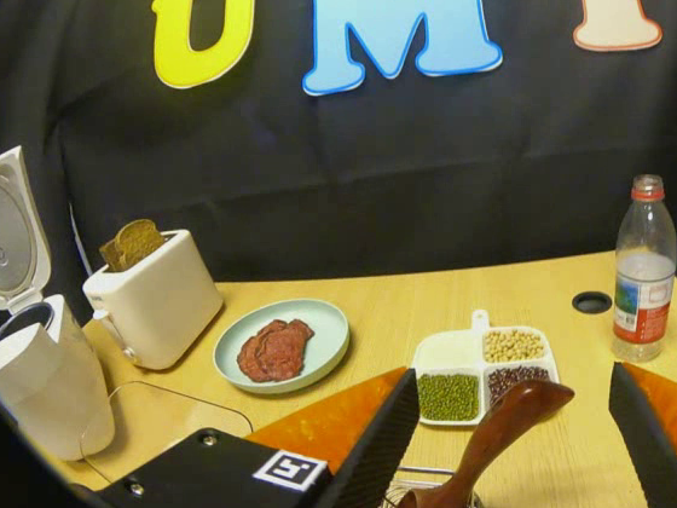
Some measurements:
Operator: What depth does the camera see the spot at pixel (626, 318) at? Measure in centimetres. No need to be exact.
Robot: 28cm.
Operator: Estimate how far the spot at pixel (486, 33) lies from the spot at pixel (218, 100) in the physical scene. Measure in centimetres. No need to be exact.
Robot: 55cm.
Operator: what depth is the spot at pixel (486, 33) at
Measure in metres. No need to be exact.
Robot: 0.51m.
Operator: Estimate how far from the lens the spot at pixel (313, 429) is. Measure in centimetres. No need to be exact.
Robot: 11cm.
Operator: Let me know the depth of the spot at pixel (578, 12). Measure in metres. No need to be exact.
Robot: 0.44m.
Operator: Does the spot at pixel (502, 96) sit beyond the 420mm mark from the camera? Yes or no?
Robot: Yes.
